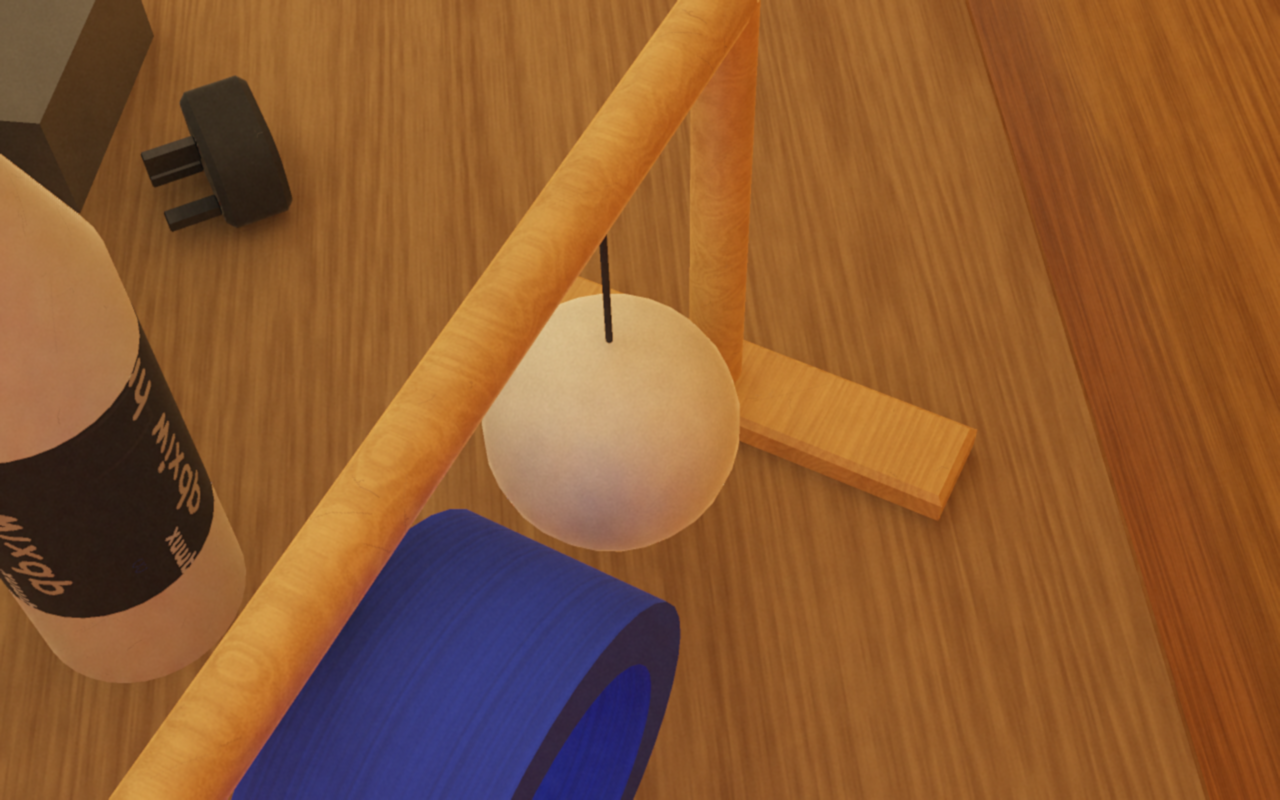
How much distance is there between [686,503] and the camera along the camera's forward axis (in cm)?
40.7

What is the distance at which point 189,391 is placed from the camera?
20.46 inches

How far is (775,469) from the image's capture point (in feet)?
1.64

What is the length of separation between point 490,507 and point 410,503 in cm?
19.1

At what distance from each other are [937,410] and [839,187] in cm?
9.6

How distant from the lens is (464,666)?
0.30 meters

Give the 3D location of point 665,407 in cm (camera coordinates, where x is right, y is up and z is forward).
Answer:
(0.6, -0.2, 39.6)

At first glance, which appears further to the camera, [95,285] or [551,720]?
[95,285]

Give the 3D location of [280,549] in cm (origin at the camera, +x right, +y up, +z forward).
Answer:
(-10.7, -4.4, 48.6)

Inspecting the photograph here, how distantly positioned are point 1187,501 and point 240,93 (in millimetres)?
337

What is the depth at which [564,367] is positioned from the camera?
397mm

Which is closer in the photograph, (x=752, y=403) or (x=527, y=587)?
(x=527, y=587)

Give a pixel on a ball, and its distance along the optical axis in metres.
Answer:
(615,425), 0.392 metres

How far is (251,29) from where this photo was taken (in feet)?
2.01

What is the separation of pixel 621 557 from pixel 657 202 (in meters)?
0.14

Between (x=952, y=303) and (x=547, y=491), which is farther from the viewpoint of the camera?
(x=952, y=303)

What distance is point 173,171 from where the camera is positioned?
55.9cm

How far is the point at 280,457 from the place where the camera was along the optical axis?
505mm
